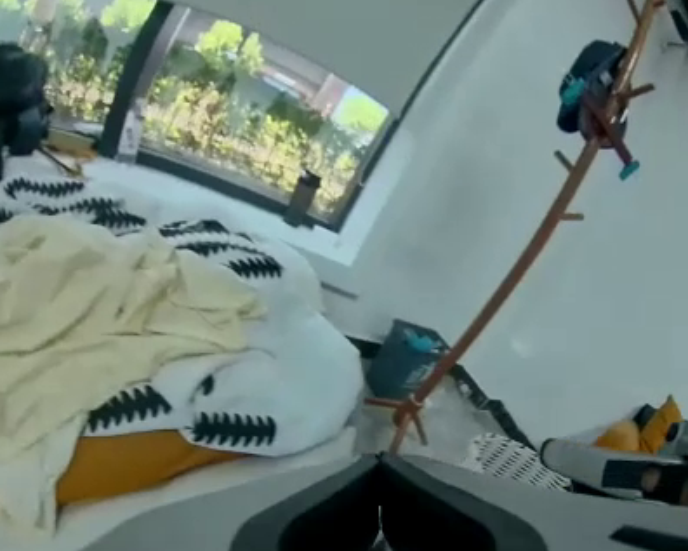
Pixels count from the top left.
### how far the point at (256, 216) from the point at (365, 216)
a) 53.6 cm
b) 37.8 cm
b) 37.8 cm

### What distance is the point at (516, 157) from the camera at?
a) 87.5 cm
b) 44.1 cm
a) 87.5 cm

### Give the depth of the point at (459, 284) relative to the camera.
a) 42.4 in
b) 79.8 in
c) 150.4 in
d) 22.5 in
a) 42.4 in

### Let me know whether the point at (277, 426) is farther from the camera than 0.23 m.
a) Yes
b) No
a) Yes

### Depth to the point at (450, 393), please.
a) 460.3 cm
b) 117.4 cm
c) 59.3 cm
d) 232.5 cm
b) 117.4 cm

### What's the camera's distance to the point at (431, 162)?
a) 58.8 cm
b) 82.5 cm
b) 82.5 cm

